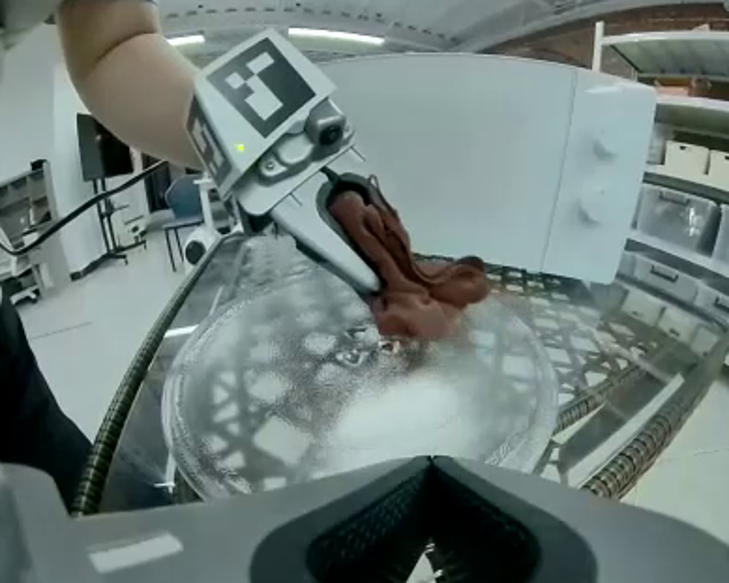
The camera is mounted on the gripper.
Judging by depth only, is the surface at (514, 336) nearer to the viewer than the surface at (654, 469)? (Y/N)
N.
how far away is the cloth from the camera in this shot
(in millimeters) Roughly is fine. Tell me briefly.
Close to 208 millimeters.
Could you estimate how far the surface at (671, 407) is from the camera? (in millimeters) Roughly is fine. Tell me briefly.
Roughly 106 millimeters from the viewpoint.
